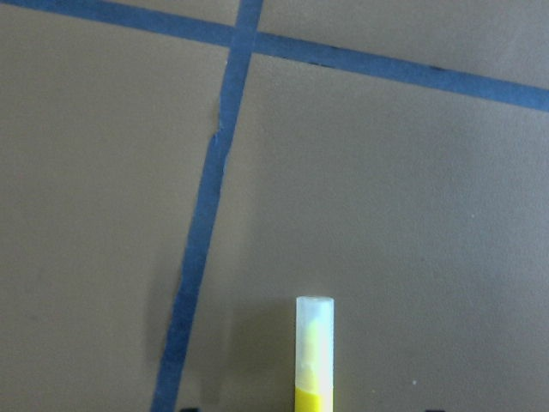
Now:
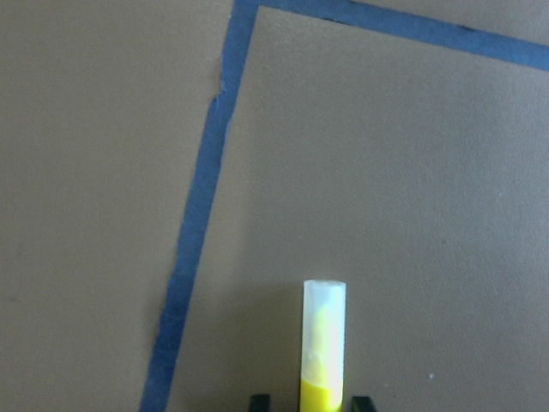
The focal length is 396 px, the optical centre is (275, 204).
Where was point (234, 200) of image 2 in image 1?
[233, 225]
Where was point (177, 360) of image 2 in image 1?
[182, 372]
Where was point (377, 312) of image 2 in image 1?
[363, 325]
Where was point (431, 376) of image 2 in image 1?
[414, 382]
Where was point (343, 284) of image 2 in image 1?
[332, 300]
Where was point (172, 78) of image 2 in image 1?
[176, 118]
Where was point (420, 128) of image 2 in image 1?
[398, 157]
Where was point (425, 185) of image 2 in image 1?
[403, 209]
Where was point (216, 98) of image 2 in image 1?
[215, 135]
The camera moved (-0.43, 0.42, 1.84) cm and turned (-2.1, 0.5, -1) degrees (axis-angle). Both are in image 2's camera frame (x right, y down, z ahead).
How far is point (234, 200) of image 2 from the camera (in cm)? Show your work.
Match in image 1: (233, 225)
Lens distortion: small
Corrected for the turn = (233, 225) rotated by (2.1, -0.5, 1) degrees = (229, 210)
Disparity in y = 210 - 200 = 10 px
Pixels from centre = 210 - 204 = 6 px
Depth = (focal length * move down - pixels from centre * move ahead) / disparity = (396 * 0.42 - 6 * 1.84) / 10 = (166.32 - 11.04) / 10 = 155.28 / 10 = 15.5 cm
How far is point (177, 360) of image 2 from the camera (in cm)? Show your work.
Match in image 1: (182, 372)
Lens distortion: small
Corrected for the turn = (182, 372) rotated by (2.1, -0.5, 1) degrees = (177, 354)
Disparity in y = 354 - 360 = -6 px, too small to triangulate
Depth by eye: about 15.5 cm
